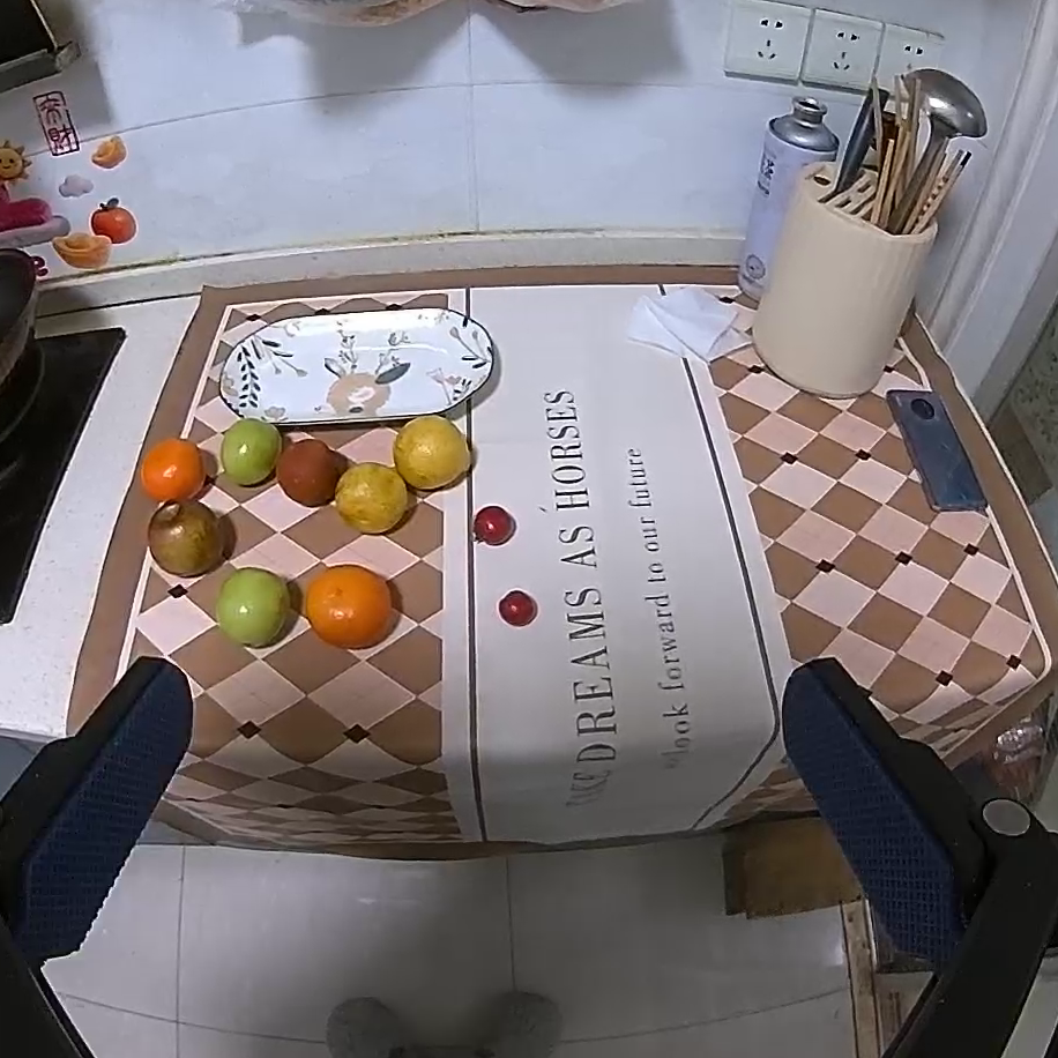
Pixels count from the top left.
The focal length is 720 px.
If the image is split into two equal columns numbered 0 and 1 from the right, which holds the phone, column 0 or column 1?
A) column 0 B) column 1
A

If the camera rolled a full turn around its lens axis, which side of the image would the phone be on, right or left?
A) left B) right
B

